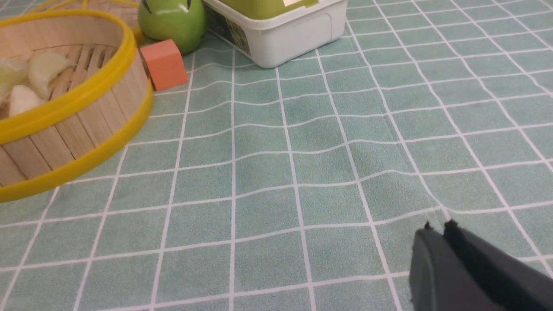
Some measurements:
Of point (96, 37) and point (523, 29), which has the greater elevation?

Point (96, 37)

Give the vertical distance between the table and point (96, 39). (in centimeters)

3.9 cm

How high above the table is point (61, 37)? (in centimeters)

4.4 cm

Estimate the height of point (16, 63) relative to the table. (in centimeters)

3.4 cm

